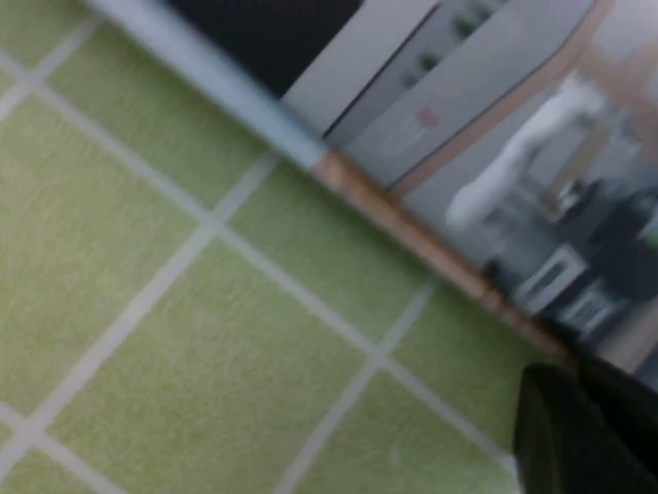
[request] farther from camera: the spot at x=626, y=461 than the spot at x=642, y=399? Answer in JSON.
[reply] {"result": false}
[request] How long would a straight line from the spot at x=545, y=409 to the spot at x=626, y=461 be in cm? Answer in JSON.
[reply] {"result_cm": 2.1}
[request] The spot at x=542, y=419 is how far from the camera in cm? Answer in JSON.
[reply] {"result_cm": 8.7}
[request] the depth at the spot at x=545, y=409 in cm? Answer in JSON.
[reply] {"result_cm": 8.7}
